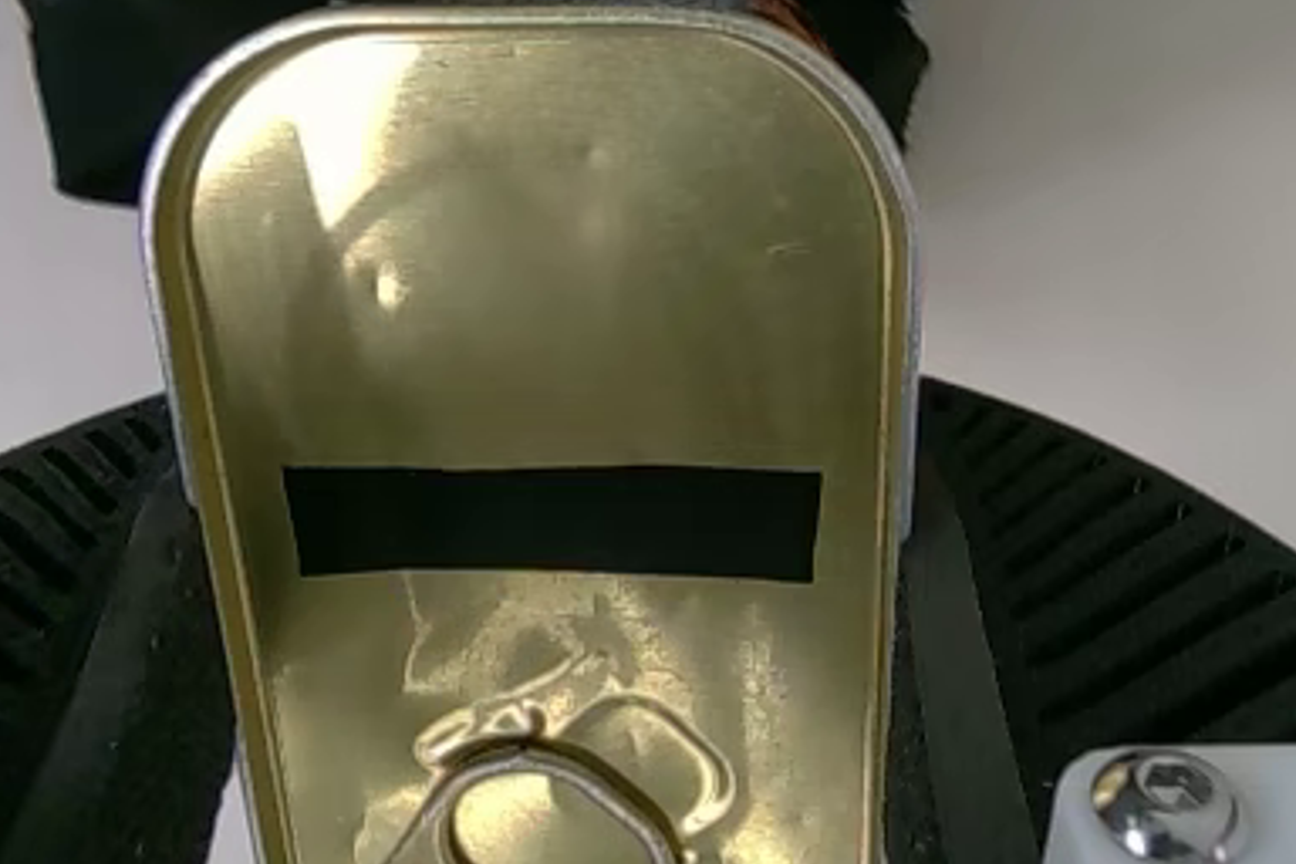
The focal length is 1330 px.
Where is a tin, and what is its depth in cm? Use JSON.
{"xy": [534, 295], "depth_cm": 9.5}
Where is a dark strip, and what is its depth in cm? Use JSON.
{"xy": [362, 518], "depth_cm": 10.1}
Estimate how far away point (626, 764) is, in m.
0.105
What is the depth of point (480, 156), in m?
0.093
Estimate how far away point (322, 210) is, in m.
0.094
